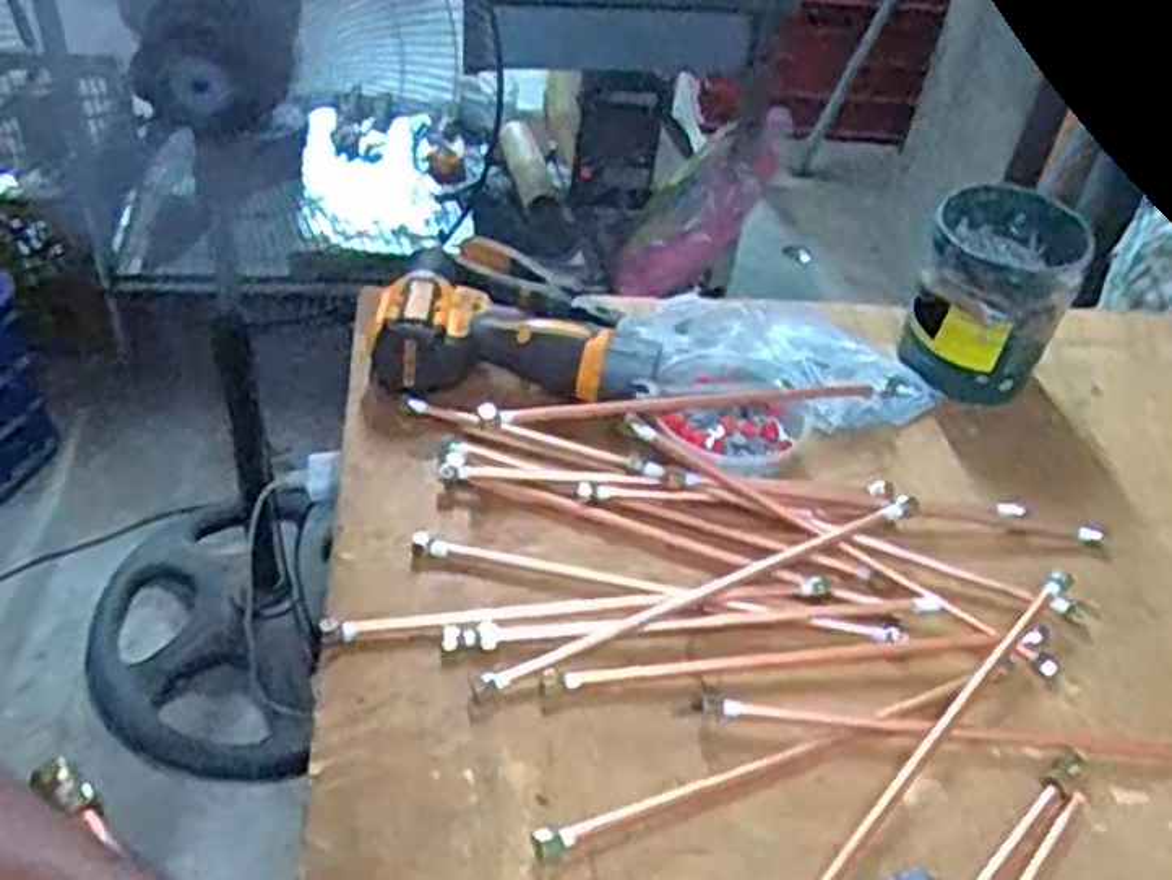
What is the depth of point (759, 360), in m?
0.841
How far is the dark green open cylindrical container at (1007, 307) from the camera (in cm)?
87.6
